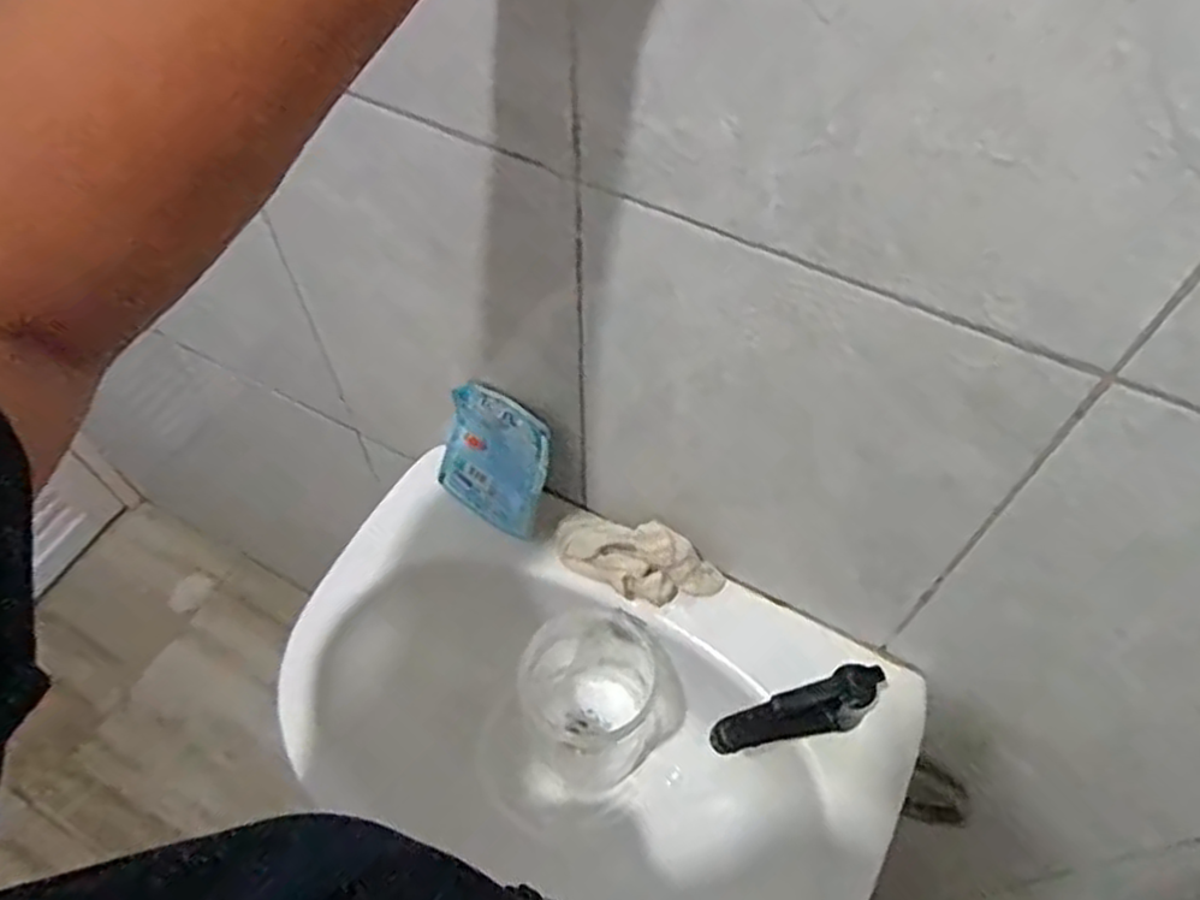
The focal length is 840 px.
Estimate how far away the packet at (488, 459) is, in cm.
64.5
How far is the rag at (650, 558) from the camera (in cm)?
62.1
